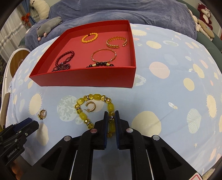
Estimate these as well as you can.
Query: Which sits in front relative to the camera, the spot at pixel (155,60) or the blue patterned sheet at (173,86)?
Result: The blue patterned sheet at (173,86) is in front.
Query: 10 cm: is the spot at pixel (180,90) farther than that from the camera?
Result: yep
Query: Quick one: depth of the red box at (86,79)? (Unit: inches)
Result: It's about 5.2 in away.
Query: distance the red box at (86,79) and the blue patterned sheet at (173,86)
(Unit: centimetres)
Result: My estimate is 16.1 cm.
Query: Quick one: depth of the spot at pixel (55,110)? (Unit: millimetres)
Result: That's 142 mm.
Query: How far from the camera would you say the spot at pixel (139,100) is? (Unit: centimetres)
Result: Roughly 13.3 cm.
